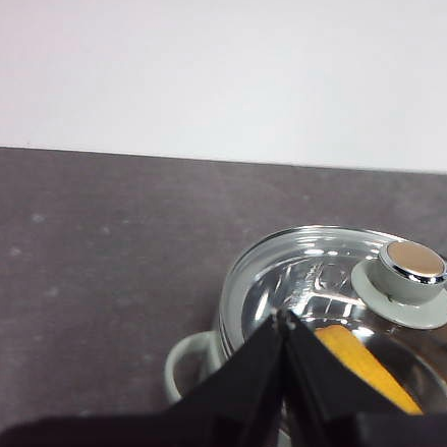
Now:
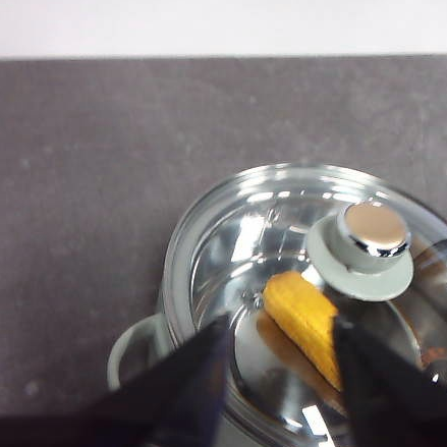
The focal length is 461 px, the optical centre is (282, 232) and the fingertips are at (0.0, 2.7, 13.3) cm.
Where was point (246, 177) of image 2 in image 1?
[297, 233]
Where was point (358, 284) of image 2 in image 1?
[400, 312]
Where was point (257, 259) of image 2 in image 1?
[305, 317]
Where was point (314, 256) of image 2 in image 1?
[358, 289]
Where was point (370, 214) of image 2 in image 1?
[410, 248]
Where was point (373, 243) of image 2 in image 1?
[413, 272]
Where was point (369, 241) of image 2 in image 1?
[409, 270]
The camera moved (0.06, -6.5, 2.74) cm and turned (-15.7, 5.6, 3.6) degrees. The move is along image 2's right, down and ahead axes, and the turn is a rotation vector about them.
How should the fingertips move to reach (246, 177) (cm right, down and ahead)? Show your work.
In image 1: (297, 233)
Lens distortion: small
With the camera's turn undone = (297, 233) rotated by (15.7, -5.6, -3.6) degrees = (247, 104)
Disparity in y = 104 - 177 = -73 px
Pixels from centre = 104 - 232 = -128 px
Depth = (focal length * move down - pixels from centre * move ahead) / disparity = (461 * (-6.5) - (-128) * 2.74) / (-73) = (-2996.5 - (-350.72)) / (-73) = -2645.78 / (-73) = 36.2 cm
Right of the camera = (x - centre x) * depth / focal length = (246 - 282) * 36.2 / 461 = -2.8 cm
Down from the camera = (y - centre y) * depth / focal length = (177 - 232) * 36.2 / 461 = -4.3 cm
Offset = (right, down, depth) - fingertips = (-2.8, -4.3, 36.2) - (0.0, 2.7, 13.3) = (-2.8, -7.0, 22.9) cm
Would closing now pinch that exact spot? no
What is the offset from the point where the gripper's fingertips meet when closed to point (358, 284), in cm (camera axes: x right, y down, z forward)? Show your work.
In image 1: (400, 312)
Lens distortion: small
With the camera's turn undone = (400, 312) rotated by (15.7, -5.6, -3.6) degrees = (353, 178)
Disparity in y = 178 - 284 = -106 px
Pixels from centre = 178 - 232 = -54 px
Depth = (focal length * move down - pixels from centre * move ahead) / disparity = (461 * (-6.5) - (-54) * 2.74) / (-106) = (-2996.5 - (-147.96)) / (-106) = -2848.54 / (-106) = 26.9 cm
Right of the camera = (x - centre x) * depth / focal length = (358 - 282) * 26.9 / 461 = 4.4 cm
Down from the camera = (y - centre y) * depth / focal length = (284 - 232) * 26.9 / 461 = 3.0 cm
Offset = (right, down, depth) - fingertips = (4.4, 3.0, 26.9) - (0.0, 2.7, 13.3) = (4.4, 0.3, 13.6) cm
Would closing now pinch that exact spot? no
